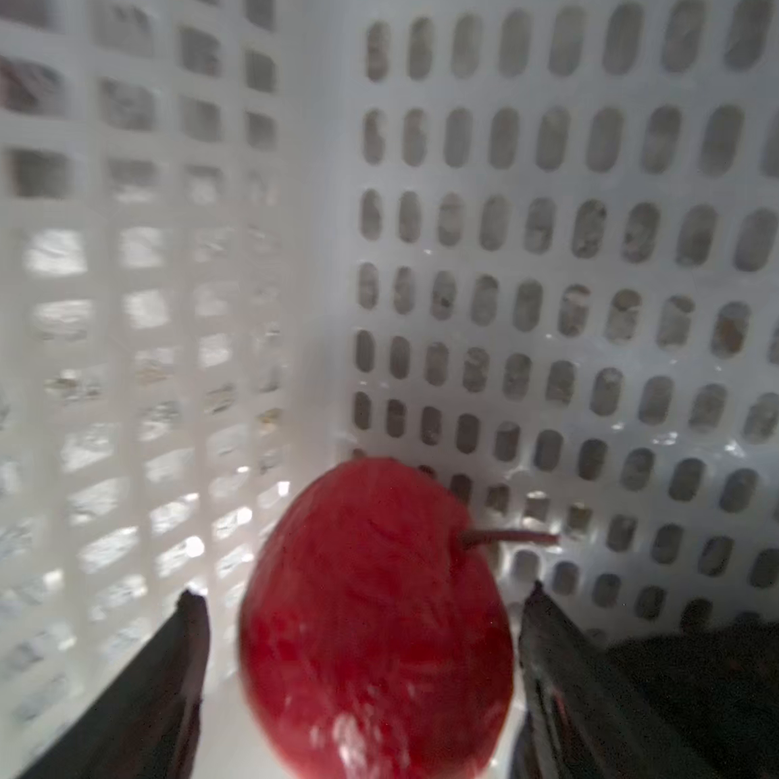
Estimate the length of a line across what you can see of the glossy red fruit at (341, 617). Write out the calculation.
Physical size ≈ 5.5 cm
Endpoints: (246, 591), (513, 665)
Apparent size = √((513 - 246)² + (665 - 591)²) = 277 px
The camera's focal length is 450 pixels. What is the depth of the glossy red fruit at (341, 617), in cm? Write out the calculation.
Depth = focal length × physical size / apparent size = 450 × 5.5 / 277 = 8.9 cm
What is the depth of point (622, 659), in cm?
11.0
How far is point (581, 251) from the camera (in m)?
0.095
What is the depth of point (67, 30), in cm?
6.3
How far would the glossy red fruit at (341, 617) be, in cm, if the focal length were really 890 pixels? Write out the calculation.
Depth = focal length × physical size / apparent size = 890 × 5.5 / 277 = 17.7 cm
